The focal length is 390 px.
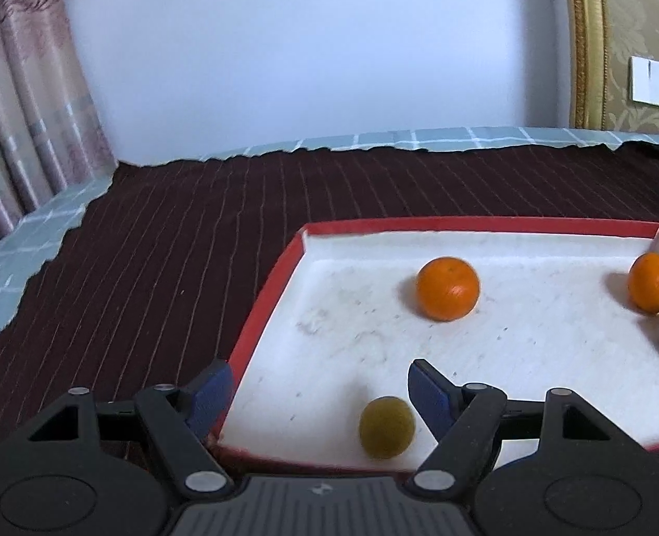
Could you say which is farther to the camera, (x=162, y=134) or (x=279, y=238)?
(x=162, y=134)

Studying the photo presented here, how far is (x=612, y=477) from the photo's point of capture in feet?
0.162

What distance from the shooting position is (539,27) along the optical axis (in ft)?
1.964

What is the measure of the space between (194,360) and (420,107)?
73.2 cm

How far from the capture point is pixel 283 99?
83.9 cm

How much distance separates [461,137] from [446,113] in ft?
0.933

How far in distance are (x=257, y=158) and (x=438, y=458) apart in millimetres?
553

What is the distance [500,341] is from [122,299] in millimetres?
315

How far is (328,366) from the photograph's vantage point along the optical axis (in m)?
0.234

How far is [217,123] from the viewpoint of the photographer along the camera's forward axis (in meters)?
0.908

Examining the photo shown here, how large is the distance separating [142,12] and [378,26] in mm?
591

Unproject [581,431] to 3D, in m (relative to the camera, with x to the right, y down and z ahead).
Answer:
(0.061, 0.039, 0.073)

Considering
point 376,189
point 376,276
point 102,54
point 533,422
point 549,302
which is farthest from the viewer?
point 102,54

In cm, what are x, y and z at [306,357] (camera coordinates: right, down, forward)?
(-1.5, 5.6, 24.2)

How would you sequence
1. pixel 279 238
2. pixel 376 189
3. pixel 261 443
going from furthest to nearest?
pixel 376 189
pixel 279 238
pixel 261 443

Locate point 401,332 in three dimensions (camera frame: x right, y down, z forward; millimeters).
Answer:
(46, 41, 247)

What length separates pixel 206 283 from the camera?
0.325m

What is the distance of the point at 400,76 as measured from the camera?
75.0cm

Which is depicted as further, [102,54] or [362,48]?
[102,54]

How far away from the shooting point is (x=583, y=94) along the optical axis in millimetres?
560

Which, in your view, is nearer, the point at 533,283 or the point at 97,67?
the point at 533,283

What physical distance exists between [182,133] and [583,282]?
0.978 m

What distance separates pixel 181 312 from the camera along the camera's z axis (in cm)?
29.8
